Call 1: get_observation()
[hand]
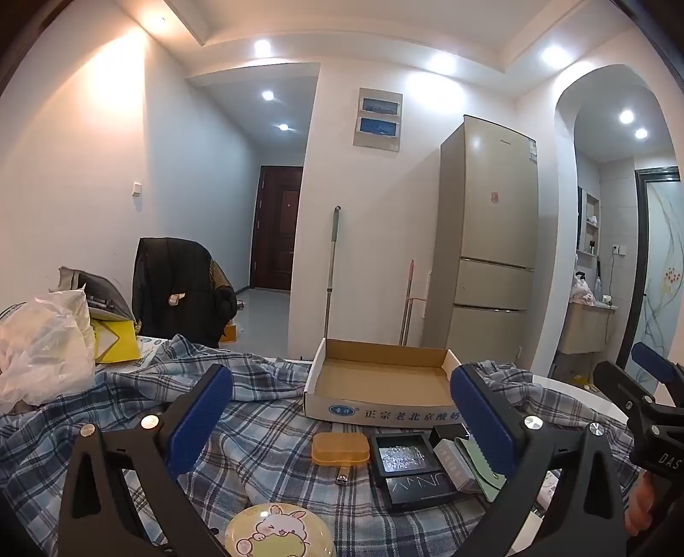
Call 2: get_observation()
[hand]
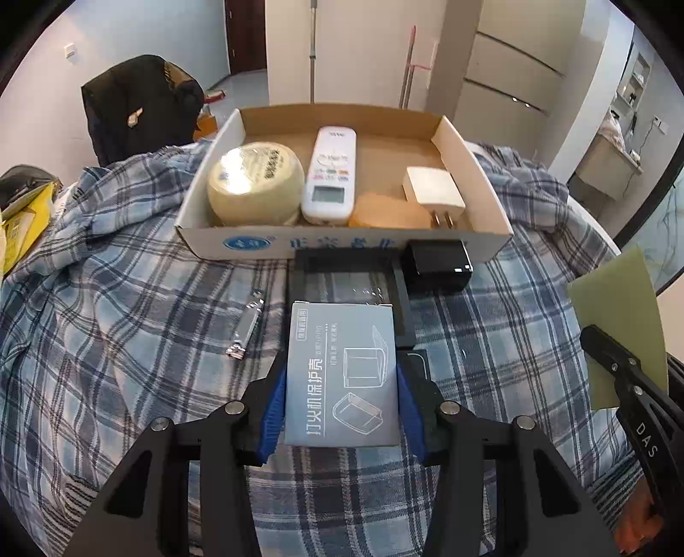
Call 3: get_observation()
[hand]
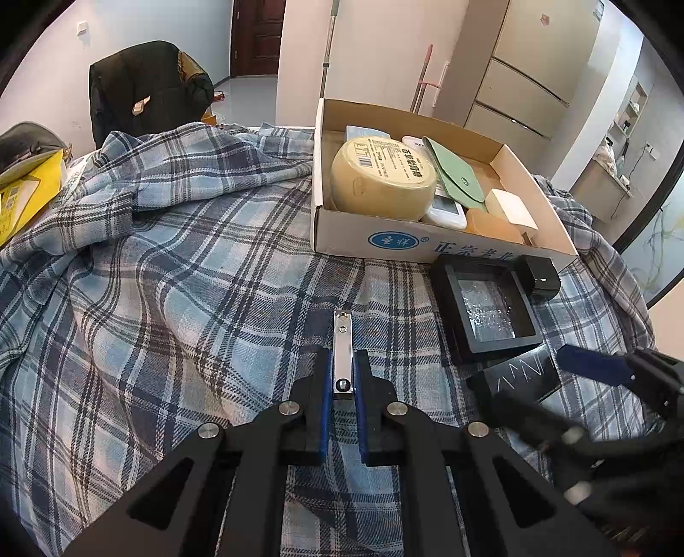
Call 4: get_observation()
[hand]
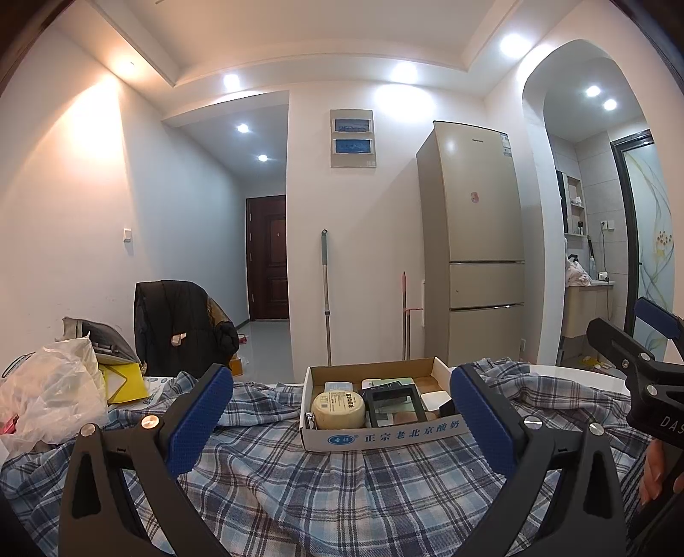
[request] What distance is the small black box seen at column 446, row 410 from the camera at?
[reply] Approximately 12.0 in.
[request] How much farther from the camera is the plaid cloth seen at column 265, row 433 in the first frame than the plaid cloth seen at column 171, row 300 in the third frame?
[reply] 6.2 in.
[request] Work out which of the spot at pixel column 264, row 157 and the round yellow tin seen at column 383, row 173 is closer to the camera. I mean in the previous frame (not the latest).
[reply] The round yellow tin seen at column 383, row 173.
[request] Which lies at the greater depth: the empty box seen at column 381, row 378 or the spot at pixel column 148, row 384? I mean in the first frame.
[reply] The empty box seen at column 381, row 378.
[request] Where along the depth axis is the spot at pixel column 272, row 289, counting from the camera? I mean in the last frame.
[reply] Approximately 171.8 in.
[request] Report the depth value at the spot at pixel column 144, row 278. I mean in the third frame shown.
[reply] Approximately 4.6 in.
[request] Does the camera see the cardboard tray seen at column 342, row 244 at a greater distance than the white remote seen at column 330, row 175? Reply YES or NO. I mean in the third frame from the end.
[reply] NO.
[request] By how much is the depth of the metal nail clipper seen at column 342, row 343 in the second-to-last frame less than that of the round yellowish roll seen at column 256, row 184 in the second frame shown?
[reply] 0.9 in.
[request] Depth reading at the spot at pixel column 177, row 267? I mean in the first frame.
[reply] Approximately 49.0 in.
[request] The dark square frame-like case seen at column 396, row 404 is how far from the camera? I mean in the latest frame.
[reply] Approximately 13.8 in.
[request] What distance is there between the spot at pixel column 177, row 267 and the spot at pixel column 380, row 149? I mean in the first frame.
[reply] Approximately 58.5 in.
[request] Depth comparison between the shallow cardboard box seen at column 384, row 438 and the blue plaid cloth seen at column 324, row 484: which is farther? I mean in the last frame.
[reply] The shallow cardboard box.
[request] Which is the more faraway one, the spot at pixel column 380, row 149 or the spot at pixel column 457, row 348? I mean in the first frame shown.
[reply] The spot at pixel column 380, row 149.
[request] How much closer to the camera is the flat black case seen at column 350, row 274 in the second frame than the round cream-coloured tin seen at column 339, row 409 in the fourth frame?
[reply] 4.8 in.
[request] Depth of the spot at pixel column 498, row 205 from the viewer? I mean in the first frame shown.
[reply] Approximately 46.5 in.
